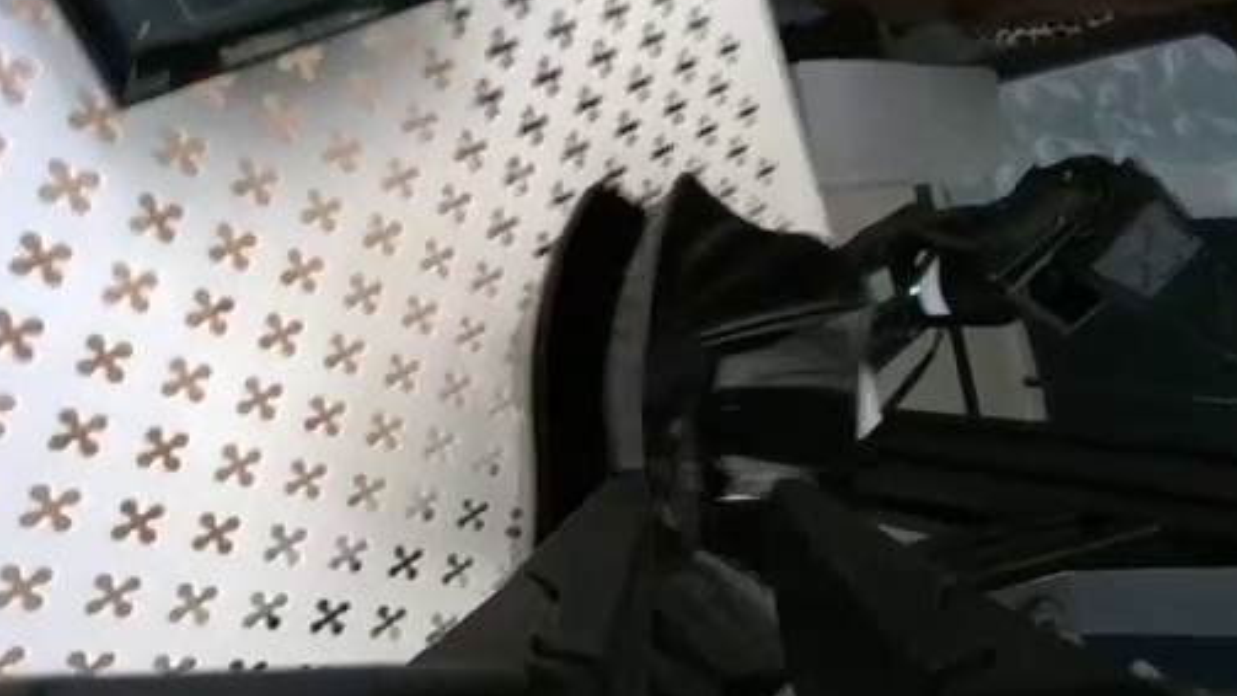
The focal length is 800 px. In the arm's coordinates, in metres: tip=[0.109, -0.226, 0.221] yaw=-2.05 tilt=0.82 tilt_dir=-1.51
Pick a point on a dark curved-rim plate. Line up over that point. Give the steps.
Dark curved-rim plate: at (623, 340)
Going straight down, the gripper lands at: (478, 478)
Offset right in the picture ≈ 0.004 m
Offset up in the picture ≈ 0.025 m
Picture right, in the arm's axes = (cos(yaw), sin(yaw)) = (cos(-2.05), sin(-2.05)) = (-0.461, -0.887)
Picture up, in the arm's axes = (-sin(yaw), cos(yaw)) = (0.887, -0.461)
Move = offset right × picture right + offset up × picture up = 0.004 × (-0.461, -0.887) + 0.025 × (0.887, -0.461) = (0.020, -0.015) m
Goal = tip + move = (0.109, -0.226) + (0.020, -0.015) = (0.129, -0.241) m
Distance to move = √(0.020² + (-0.015)²) = 0.025 m
Lined up before the move (within 0.02 m)? 0.025 ≥ 0.02, so no
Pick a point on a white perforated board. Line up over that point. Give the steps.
White perforated board: at (151, 365)
Going straight down, the gripper lands at: (478, 478)
Offset right in the picture ≈ -0.057 m
Offset up in the picture ≈ 0.020 m
Picture right, in the arm's axes = (cos(yaw), sin(yaw)) = (cos(-2.05), sin(-2.05)) = (-0.461, -0.887)
Picture up, in the arm's axes = (-sin(yaw), cos(yaw)) = (0.887, -0.461)
Move = offset right × picture right + offset up × picture up = -0.057 × (-0.461, -0.887) + 0.020 × (0.887, -0.461) = (0.044, 0.041) m
Goal = tip + move = (0.109, -0.226) + (0.044, 0.041) = (0.153, -0.185) m
Distance to move = √(0.044² + 0.041²) = 0.060 m
Lined up before the move (within 0.02 m)? 0.060 ≥ 0.02, so no
